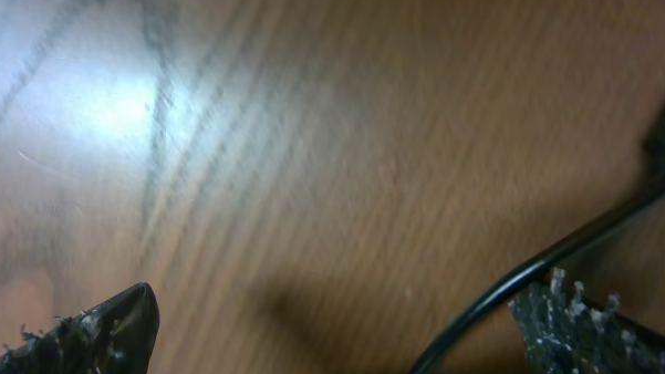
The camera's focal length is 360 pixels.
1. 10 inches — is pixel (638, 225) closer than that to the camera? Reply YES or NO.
YES
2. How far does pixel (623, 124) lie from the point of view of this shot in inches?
4.5 inches
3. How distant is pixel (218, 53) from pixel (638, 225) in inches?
6.0 inches
